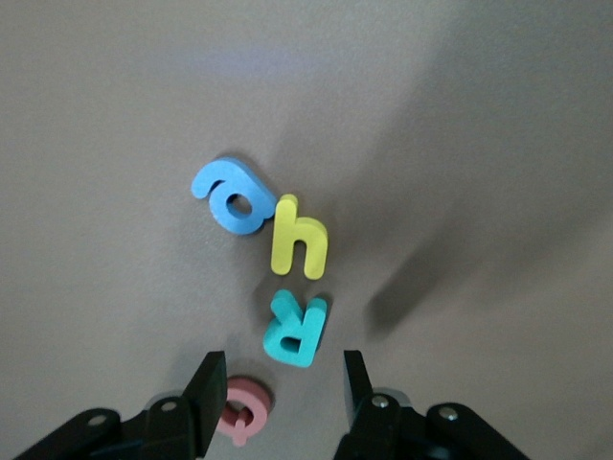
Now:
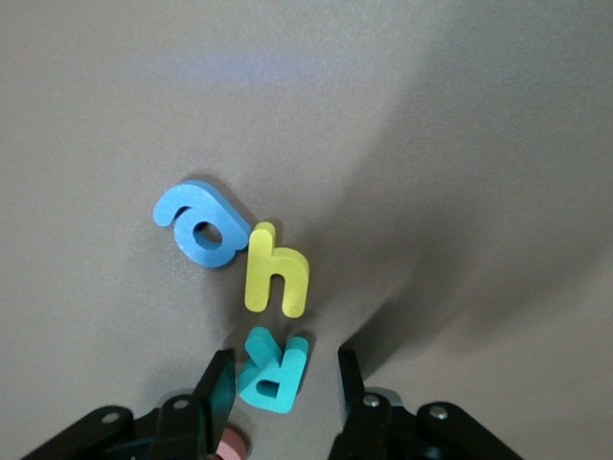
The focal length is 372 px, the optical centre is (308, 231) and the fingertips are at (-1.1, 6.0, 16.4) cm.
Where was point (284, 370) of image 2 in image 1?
[305, 327]
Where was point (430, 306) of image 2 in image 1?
[439, 270]
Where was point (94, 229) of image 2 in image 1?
[137, 202]
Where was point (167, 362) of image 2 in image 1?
[200, 323]
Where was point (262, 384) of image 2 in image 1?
[286, 341]
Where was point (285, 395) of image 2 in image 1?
[306, 351]
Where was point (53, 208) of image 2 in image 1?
[101, 184]
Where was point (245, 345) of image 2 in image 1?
[271, 306]
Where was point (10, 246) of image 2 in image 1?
[64, 219]
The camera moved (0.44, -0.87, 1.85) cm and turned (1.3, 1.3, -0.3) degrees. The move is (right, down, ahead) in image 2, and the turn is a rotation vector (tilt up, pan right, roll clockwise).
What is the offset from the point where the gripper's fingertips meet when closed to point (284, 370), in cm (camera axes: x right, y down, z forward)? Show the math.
Same point in image 1: (305, 327)
Lens distortion: small
Corrected for the turn = (305, 327) rotated by (-1.3, -1.3, 0.3) degrees = (296, 336)
Parallax in y = 336 − 370 = -34 px
Pixels from centre = 336 − 231 = 105 px
Depth = (focal length × move down − pixels from centre × move ahead) ÷ parallax = (372 × (-0.87) − 105 × 1.85) ÷ (-34) = (-323.64 − 194.25) ÷ (-34) = -517.89 ÷ (-34) = 15.2 cm
Right of the camera = (x − centre x) × depth ÷ focal length = (284 − 308) × 15.2 ÷ 372 = -1.0 cm
Down from the camera = (y − centre y) × depth ÷ focal length = (370 − 231) × 15.2 ÷ 372 = 5.7 cm
From the fingertips = (right, down, depth) − fingertips = (-1.0, 5.7, 15.2) − (-1.1, 6.0, 16.4) = (0.1, -0.3, -1.2) cm
Would closing now pinch that exact spot? yes
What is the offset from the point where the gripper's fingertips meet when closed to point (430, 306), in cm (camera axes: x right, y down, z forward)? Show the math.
Same point in image 1: (439, 270)
Lens distortion: small
Corrected for the turn = (439, 270) rotated by (-1.3, -1.3, 0.3) degrees = (430, 279)
Parallax in y = 279 − 306 = -27 px
Pixels from centre = 279 − 231 = 48 px
Depth = (focal length × move down − pixels from centre × move ahead) ÷ parallax = (372 × (-0.87) − 48 × 1.85) ÷ (-27) = (-323.64 − 88.8) ÷ (-27) = -412.44 ÷ (-27) = 15.3 cm
Right of the camera = (x − centre x) × depth ÷ focal length = (430 − 308) × 15.3 ÷ 372 = 5.0 cm
Down from the camera = (y − centre y) × depth ÷ focal length = (306 − 231) × 15.3 ÷ 372 = 3.1 cm
From the fingertips = (right, down, depth) − fingertips = (5.0, 3.1, 15.3) − (-1.1, 6.0, 16.4) = (6.1, -2.9, -1.1) cm
Would closing now pinch that exact spot? no
